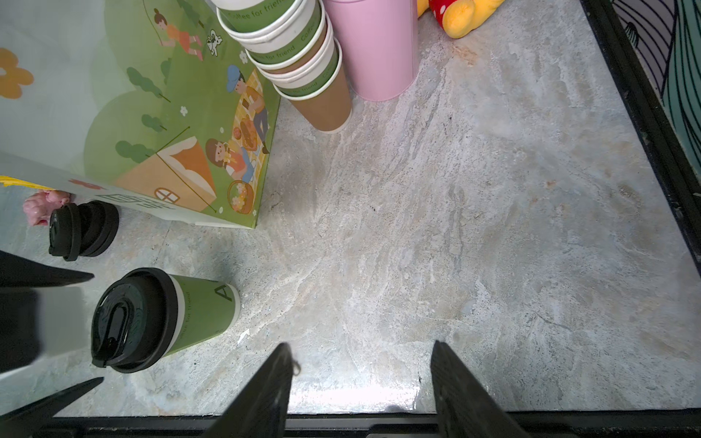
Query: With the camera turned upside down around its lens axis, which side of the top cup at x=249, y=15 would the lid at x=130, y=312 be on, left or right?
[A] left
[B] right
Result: [B] right
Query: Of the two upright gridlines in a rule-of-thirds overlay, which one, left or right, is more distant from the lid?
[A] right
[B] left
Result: [A] right
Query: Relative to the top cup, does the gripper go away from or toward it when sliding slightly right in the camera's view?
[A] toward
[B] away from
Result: [B] away from
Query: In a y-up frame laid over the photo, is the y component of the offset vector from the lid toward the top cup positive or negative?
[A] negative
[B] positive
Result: [B] positive
